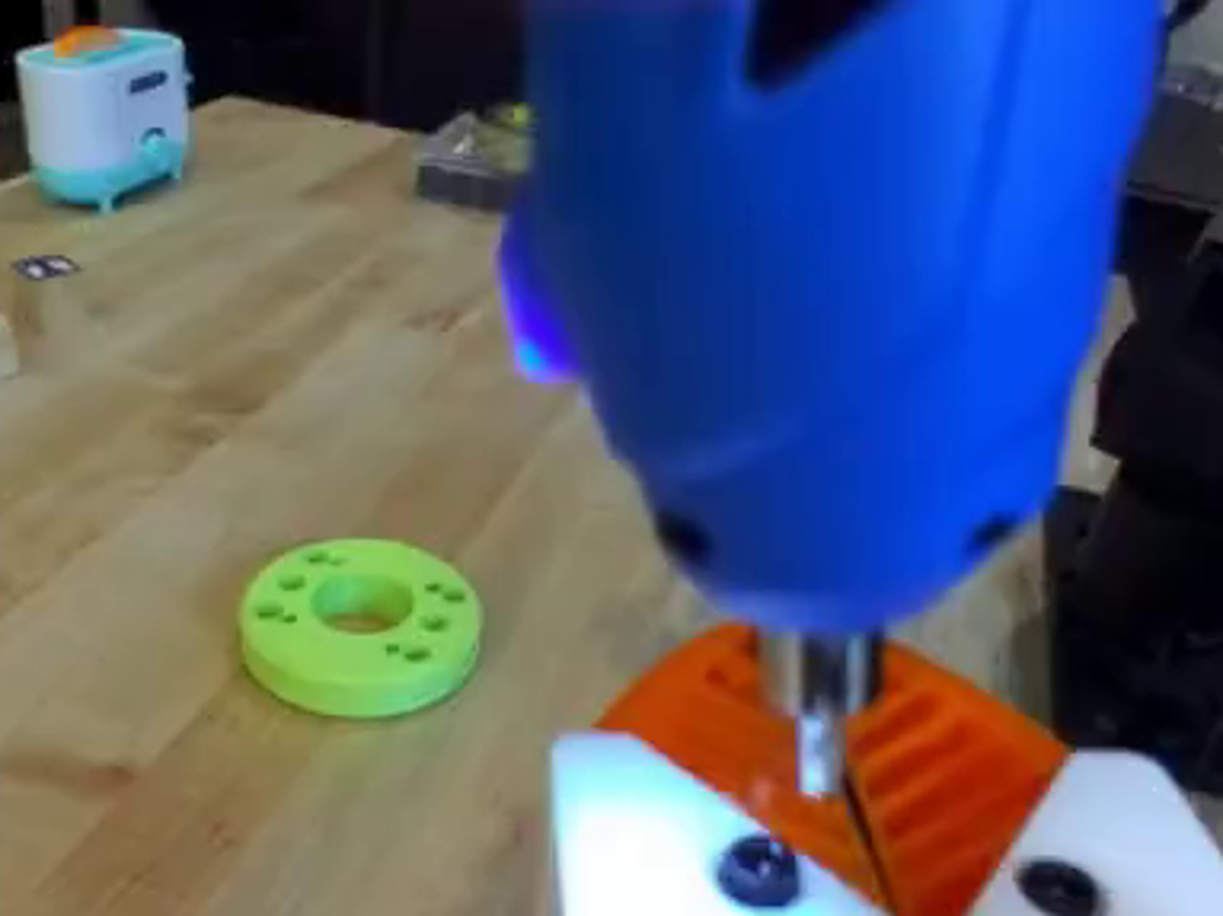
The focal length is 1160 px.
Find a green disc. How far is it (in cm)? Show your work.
Location: (362, 617)
Edge pixels: (241, 628), (480, 628)
Span in pixels = 480 − 241 = 239 px
Actual span ≈ 8.6 cm
Distance from the camera = focal length × actual span ÷ span in pixels = 1160 × 8.6 ÷ 239 = 41.7 cm
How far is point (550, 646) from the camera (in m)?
0.45
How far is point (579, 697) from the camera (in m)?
0.43
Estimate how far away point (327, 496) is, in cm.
52.1
